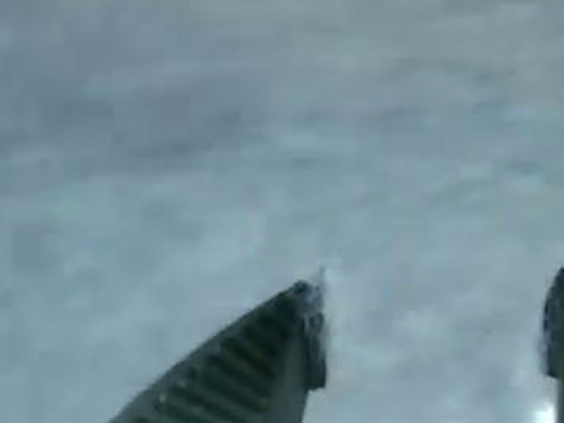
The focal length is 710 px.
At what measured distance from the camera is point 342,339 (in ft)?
0.742

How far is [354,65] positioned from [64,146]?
0.101 metres

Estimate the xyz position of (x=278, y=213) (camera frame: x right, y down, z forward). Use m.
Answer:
(-0.001, 0.000, 0.227)

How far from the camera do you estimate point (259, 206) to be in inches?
9.02

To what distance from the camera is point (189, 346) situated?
0.796 feet

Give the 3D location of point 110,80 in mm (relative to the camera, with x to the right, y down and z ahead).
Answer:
(-55, -43, 239)

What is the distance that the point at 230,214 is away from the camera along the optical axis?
0.232 meters

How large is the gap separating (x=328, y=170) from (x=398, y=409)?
3.05 inches

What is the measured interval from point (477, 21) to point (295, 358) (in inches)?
5.08

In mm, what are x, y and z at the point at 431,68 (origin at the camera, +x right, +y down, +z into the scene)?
(44, -42, 207)

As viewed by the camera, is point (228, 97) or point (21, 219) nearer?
point (228, 97)

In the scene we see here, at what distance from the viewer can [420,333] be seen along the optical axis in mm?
218

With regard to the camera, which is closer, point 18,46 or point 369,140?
point 369,140

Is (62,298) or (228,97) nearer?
(228,97)

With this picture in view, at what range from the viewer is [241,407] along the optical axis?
0.326 ft

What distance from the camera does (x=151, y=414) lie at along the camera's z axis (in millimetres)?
97

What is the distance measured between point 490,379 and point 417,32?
0.106m

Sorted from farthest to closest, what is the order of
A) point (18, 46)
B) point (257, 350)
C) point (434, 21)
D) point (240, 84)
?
1. point (18, 46)
2. point (240, 84)
3. point (434, 21)
4. point (257, 350)

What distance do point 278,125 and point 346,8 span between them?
4.1cm

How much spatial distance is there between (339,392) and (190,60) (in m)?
0.115

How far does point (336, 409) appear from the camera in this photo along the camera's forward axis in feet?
0.753

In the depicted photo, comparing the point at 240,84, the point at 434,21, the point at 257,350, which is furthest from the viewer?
the point at 240,84

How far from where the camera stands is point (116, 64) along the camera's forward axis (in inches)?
9.36
